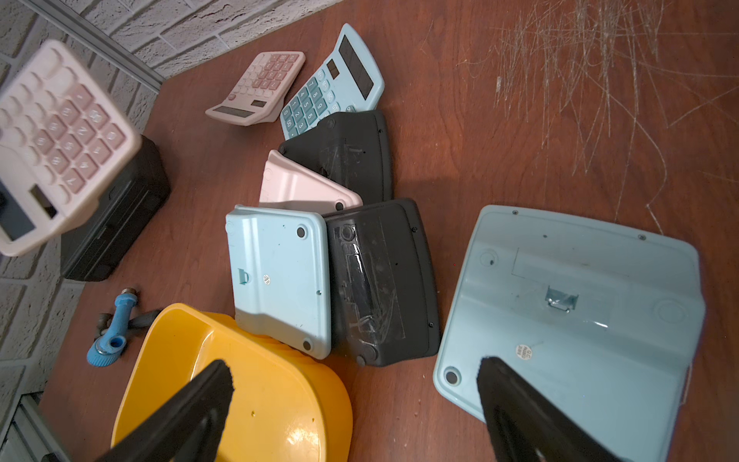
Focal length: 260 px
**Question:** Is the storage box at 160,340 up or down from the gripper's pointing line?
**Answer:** Down

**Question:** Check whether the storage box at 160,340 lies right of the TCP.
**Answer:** Nope

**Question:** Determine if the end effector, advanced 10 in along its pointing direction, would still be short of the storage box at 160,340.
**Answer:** Nope

